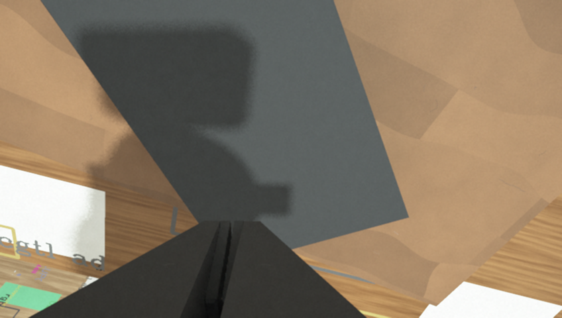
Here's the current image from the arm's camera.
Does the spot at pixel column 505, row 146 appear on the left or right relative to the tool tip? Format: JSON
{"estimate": "right"}
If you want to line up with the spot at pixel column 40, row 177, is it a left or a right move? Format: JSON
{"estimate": "left"}
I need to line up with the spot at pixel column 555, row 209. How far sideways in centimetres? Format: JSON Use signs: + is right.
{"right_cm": 17.9}
